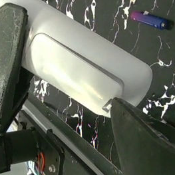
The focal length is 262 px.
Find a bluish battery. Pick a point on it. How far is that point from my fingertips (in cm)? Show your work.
Where the fingertips would meet: pixel (49, 105), depth ≈ 14.9 cm
Bluish battery: pixel (149, 19), depth ≈ 26.9 cm
Ahead = object depth - fingertip depth = 26.9 - 14.9 = 12.0 cm
Right of the fingertips ≈ 10.3 cm
Down from the fingertips ≈ -7.3 cm
Total distance = √(ahead² + right² + down²) = √(12.0² + 10.3² + (-7.3)²) = 17.4 cm
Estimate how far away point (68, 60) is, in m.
0.148
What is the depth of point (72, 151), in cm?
43.9
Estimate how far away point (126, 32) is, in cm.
31.2
